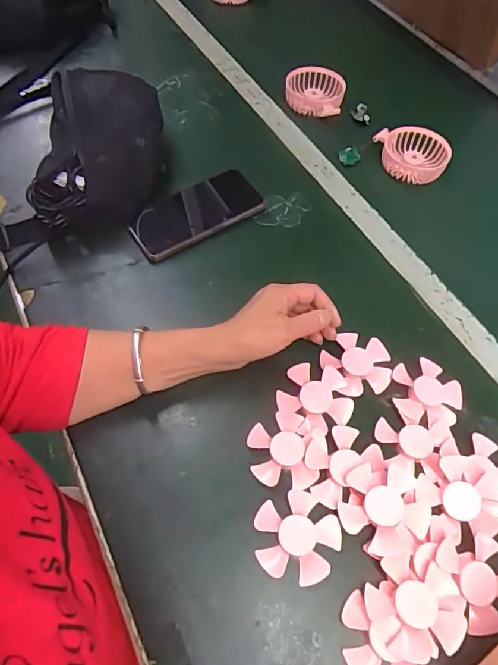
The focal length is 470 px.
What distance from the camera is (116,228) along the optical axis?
567mm

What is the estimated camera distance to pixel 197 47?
76.5 cm

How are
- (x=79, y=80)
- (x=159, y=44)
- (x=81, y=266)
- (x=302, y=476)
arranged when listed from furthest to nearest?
(x=159, y=44), (x=79, y=80), (x=81, y=266), (x=302, y=476)

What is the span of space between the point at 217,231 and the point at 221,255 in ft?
0.109

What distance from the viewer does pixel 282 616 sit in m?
0.372

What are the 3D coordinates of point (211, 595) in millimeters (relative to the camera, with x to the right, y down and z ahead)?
(-30, 210, 378)

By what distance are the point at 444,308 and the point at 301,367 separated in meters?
0.187

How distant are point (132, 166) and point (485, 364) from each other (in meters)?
0.460

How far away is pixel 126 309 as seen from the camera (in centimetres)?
53.0

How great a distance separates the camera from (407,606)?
358 mm

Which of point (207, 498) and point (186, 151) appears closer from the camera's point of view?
point (207, 498)

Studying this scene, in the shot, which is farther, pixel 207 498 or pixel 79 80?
pixel 79 80

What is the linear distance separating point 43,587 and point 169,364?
0.200 metres

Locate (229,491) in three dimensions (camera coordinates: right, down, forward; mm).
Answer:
(-18, 142, 423)

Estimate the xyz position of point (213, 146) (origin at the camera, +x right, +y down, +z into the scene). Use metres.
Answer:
(-0.049, -0.255, 0.645)

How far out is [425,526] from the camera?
38.8 cm

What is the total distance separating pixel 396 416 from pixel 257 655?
0.233 m

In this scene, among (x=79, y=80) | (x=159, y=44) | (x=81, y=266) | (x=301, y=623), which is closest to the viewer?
(x=301, y=623)

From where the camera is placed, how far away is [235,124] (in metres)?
0.669

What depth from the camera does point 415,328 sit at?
0.510 metres

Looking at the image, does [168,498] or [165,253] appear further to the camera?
[165,253]

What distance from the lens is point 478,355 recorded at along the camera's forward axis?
49.6cm

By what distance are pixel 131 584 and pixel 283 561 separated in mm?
125
